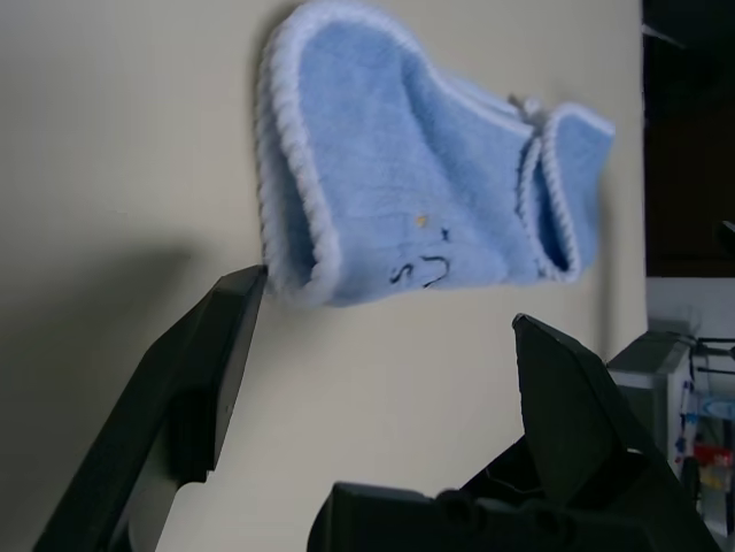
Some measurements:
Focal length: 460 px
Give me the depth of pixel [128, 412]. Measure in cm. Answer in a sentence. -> The z-distance from the camera to pixel [128, 412] is 6.9 cm.
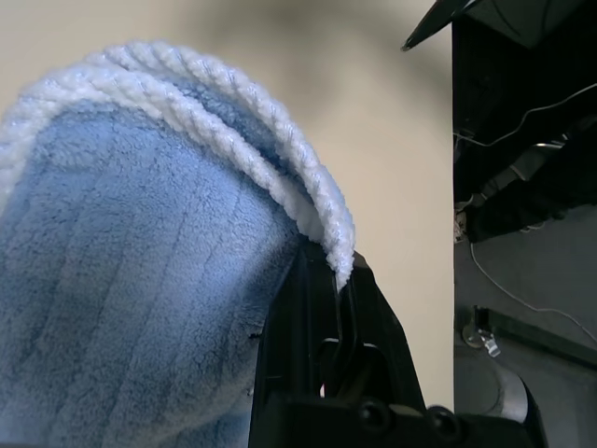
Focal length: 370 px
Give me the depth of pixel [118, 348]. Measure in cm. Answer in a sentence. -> The z-distance from the camera to pixel [118, 348] is 12.8 cm.
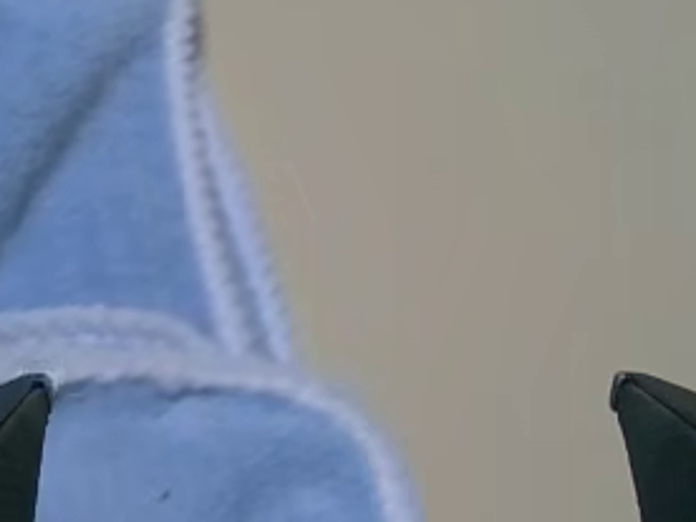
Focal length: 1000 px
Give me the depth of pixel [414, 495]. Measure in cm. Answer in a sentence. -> The z-distance from the camera to pixel [414, 495] is 26.0 cm.
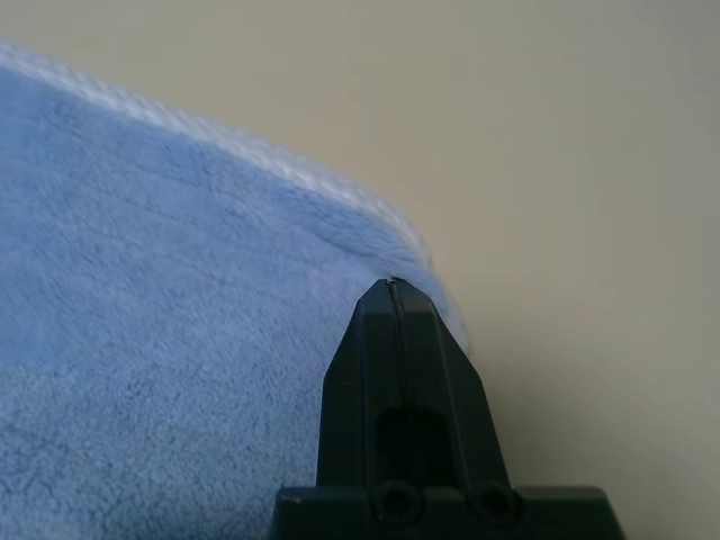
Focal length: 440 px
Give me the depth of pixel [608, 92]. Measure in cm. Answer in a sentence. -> The z-distance from the camera to pixel [608, 92] is 18.9 cm.
